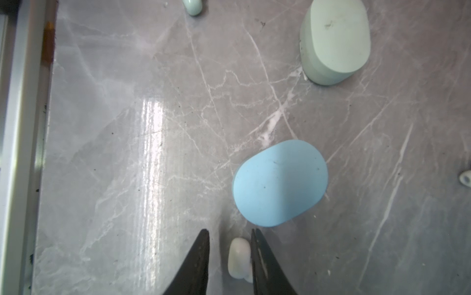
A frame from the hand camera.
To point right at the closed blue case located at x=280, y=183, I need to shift 3.0 centimetres to the right and 2.4 centimetres up.
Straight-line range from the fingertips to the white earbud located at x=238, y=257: 1.9 centimetres.
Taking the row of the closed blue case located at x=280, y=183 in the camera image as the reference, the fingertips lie below it.
